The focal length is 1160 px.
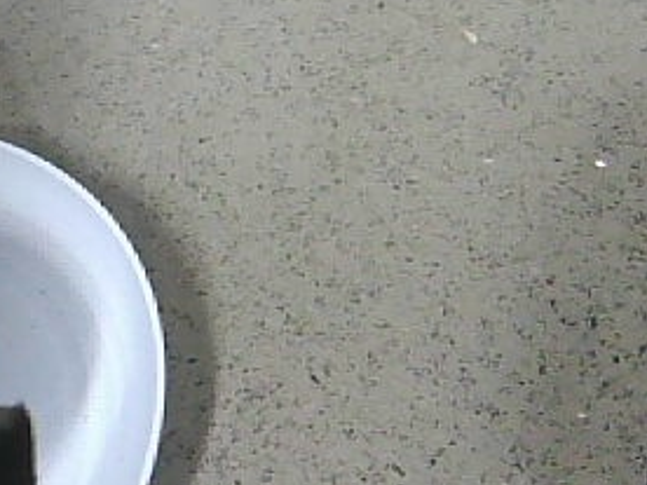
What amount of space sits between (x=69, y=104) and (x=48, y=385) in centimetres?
12.7

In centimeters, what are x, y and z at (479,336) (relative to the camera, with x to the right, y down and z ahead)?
(5.3, 3.2, 39.5)

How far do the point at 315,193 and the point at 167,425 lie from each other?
0.338ft

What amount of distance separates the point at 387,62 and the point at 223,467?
17.8cm

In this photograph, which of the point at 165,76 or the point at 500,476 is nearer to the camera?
the point at 500,476

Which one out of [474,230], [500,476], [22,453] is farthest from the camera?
[474,230]

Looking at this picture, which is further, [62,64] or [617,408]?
[62,64]

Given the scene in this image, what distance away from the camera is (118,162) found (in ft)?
1.468

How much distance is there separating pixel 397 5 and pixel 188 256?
143mm

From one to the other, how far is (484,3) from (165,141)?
144 mm

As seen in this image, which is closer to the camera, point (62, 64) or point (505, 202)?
point (505, 202)

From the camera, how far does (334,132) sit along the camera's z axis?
447 millimetres

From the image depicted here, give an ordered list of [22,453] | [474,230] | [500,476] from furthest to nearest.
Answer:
1. [474,230]
2. [500,476]
3. [22,453]

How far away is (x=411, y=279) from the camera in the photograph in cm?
40.9

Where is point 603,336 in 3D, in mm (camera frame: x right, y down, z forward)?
(95, 32, 391)

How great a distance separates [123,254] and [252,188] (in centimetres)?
6.5

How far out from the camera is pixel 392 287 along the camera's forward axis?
408mm

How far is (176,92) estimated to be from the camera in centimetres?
46.4

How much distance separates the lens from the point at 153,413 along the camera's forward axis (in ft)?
1.184

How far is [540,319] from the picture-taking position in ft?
1.300

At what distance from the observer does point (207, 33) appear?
0.479 m

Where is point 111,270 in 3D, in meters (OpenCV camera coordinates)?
(-0.072, 0.010, 0.395)

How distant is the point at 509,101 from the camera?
1.467 ft
